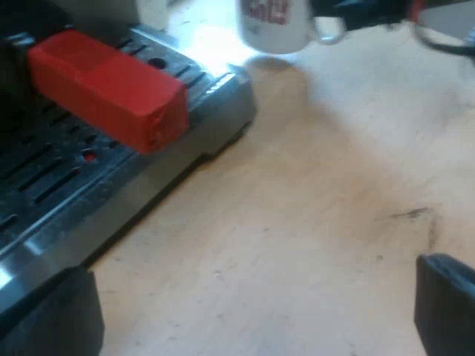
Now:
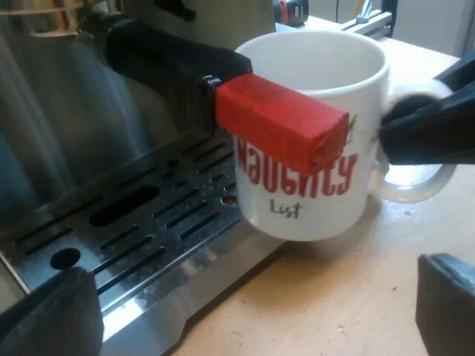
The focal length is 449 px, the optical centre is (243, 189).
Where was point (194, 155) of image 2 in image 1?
[44, 103]
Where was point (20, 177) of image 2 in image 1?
out of view
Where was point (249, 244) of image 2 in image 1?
[115, 202]
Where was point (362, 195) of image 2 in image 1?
moved
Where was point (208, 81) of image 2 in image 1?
[18, 43]
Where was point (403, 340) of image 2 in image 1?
[274, 277]
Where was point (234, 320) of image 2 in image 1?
[108, 280]
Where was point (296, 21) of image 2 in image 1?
out of view
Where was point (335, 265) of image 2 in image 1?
[209, 212]
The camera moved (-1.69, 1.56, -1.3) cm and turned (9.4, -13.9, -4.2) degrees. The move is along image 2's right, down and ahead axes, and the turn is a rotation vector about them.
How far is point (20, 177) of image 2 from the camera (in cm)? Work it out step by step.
Match in image 1: out of view, so can't triangulate
Depth by eye ≈ 31.1 cm
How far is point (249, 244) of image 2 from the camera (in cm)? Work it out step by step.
Match in image 1: (115, 202)
Lens distortion: small
Corrected for the turn = (115, 202) rotated by (-9.4, 13.9, 4.2) degrees = (223, 270)
Parallax in x = 223 - 249 = -26 px
Pixels from centre = 223 - 243 = -20 px
Depth = (focal length · move right - pixels from centre · move ahead) / parallax = (449 · (-1.69) - (-20) · (-1.3)) / (-26) = (-758.81 - 26) / (-26) = -784.81 / (-26) = 30.2 cm
